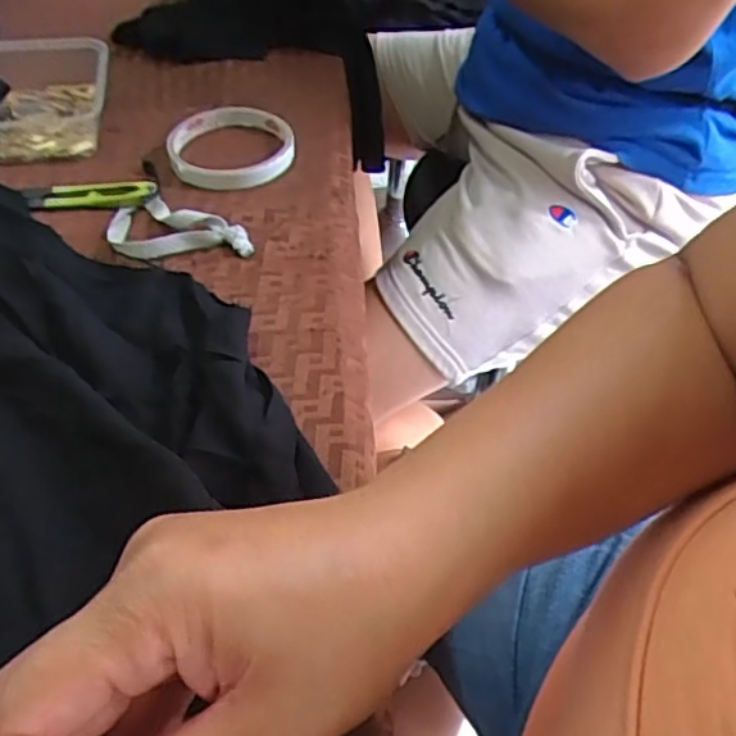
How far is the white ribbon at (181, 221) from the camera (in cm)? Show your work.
Endpoints: (106, 237), (247, 231)
True span ≈ 8.3 cm
Span in the image = √((247 − 106)² + (237 − 231)²) = 141 px
Focal length ≈ 720 px
Depth = focal length × true span / span in the image = 720 × 8.3 / 141 = 42.4 cm
